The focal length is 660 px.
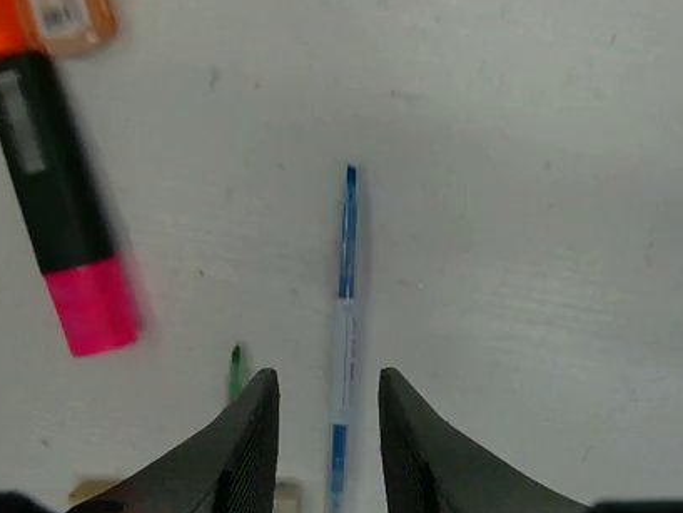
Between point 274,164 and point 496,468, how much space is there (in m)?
0.156

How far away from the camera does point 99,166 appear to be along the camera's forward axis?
23.2 centimetres

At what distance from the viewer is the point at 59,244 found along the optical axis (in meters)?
0.223

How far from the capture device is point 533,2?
0.207 metres

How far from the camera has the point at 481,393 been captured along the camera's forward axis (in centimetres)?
23.9

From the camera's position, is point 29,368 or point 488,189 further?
point 29,368

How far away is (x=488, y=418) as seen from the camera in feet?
0.793

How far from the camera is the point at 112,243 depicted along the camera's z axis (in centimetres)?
23.8

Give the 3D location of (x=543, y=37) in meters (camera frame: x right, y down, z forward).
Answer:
(0.063, -0.068, 0.209)

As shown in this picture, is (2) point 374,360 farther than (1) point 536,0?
Yes

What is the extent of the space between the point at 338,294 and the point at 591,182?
0.306ft

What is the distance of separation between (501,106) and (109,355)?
0.169 m

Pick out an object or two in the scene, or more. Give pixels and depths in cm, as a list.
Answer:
- blue pen (348,278): 23.0 cm

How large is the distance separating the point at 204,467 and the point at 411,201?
0.150 m

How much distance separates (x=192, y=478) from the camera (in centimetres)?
8.5

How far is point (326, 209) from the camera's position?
0.228 metres

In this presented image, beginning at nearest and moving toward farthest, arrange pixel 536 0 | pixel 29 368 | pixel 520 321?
1. pixel 536 0
2. pixel 520 321
3. pixel 29 368

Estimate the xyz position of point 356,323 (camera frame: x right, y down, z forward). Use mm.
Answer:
(5, 24, 237)
